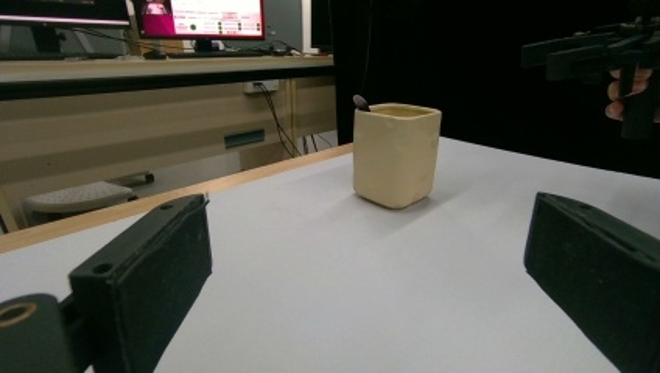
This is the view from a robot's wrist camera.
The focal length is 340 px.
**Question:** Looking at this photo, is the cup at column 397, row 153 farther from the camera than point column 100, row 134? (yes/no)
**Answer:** no

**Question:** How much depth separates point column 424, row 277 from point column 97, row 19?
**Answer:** It's 1.139 m deeper.

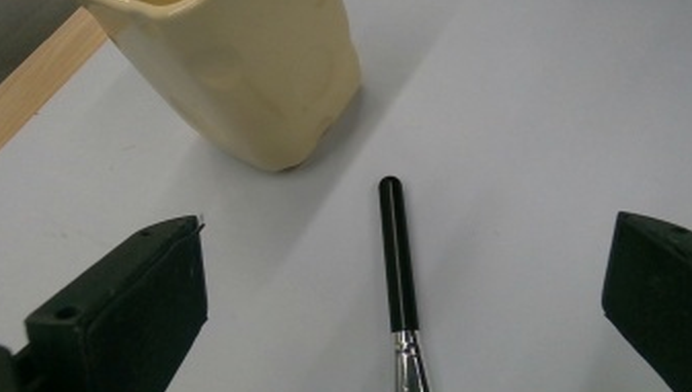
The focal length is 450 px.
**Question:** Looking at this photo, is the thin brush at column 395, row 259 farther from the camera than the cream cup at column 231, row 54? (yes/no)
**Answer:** yes

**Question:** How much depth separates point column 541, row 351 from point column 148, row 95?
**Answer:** It's 0.123 m deeper.

